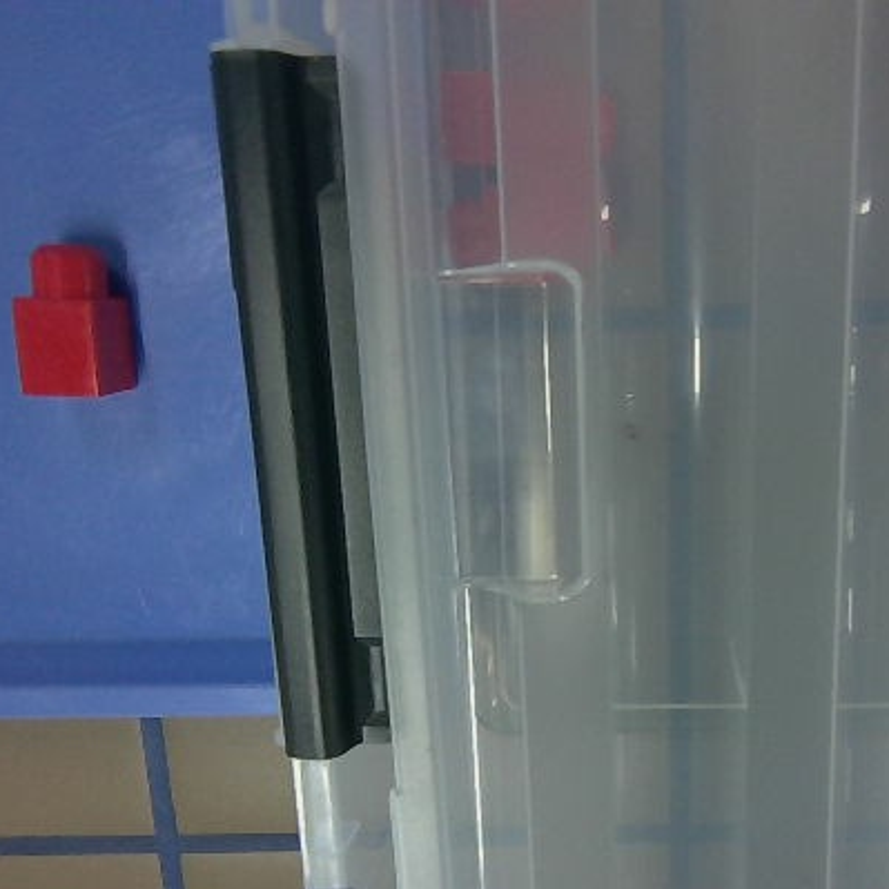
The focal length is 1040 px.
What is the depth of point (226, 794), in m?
0.488
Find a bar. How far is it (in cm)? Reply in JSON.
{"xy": [295, 446], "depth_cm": 25.5}
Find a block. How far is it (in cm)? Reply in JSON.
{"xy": [76, 324], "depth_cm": 40.1}
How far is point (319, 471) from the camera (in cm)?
25.9
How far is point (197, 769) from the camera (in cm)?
48.4
